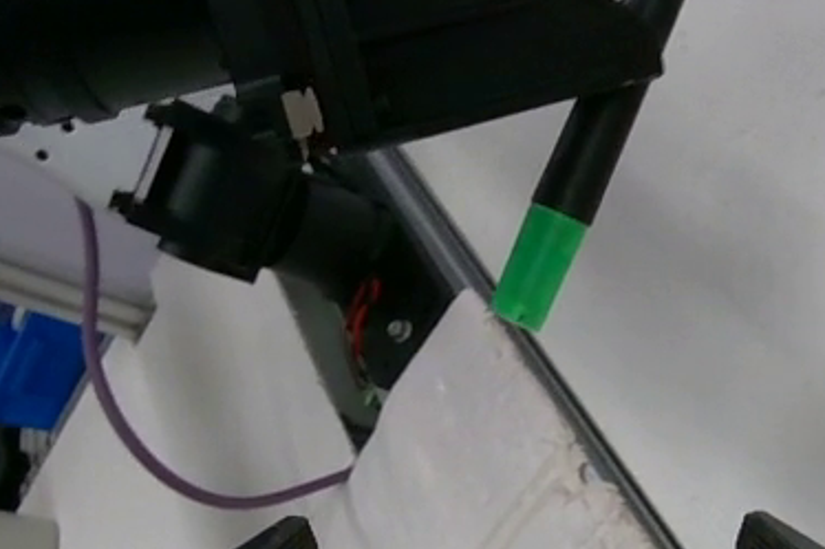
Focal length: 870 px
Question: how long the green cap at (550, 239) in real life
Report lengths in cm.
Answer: 3 centimetres

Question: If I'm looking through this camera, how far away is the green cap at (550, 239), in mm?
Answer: 221 millimetres

